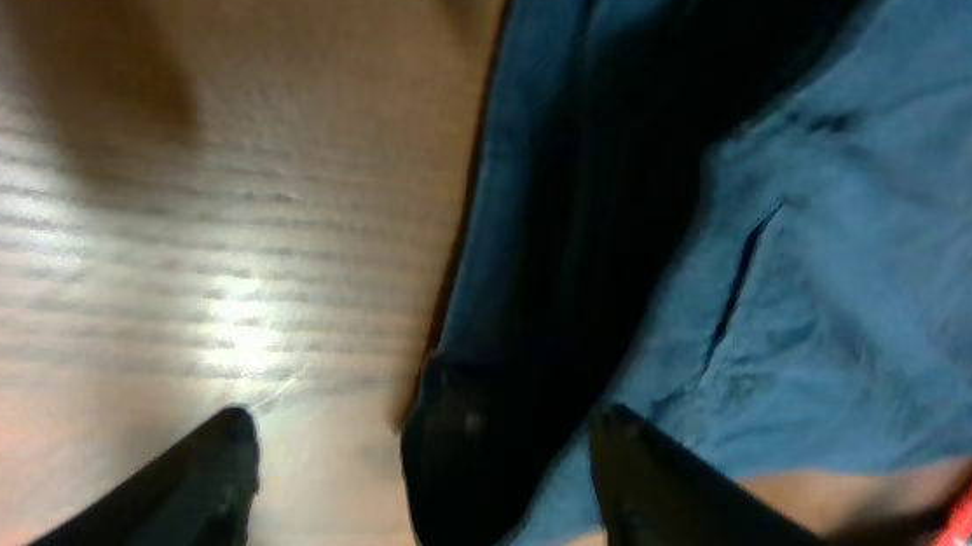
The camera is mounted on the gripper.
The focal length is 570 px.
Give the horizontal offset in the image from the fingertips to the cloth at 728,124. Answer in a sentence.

Taken left-right from the claw, the cloth at 728,124 is located 8.9 cm right.

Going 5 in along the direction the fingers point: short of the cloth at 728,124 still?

no

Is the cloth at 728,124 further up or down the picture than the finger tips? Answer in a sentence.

In the picture, the cloth at 728,124 appears further up.

